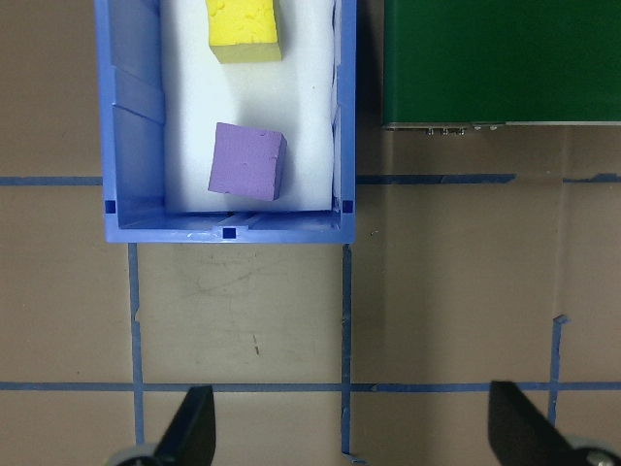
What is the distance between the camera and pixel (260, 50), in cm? 41 cm
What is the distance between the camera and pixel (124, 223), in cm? 38 cm
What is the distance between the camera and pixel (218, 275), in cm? 51 cm
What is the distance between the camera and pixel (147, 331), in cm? 52 cm
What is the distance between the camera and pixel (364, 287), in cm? 51 cm
